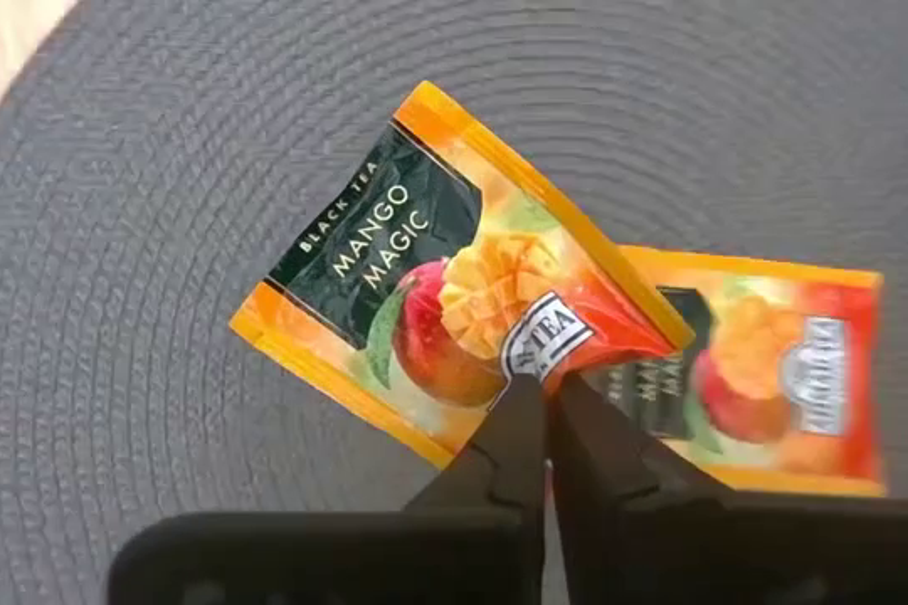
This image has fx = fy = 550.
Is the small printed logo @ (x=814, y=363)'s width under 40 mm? Yes
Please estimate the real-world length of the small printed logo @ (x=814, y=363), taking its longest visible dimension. 33 mm
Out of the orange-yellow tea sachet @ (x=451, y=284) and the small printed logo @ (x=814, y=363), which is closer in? The orange-yellow tea sachet
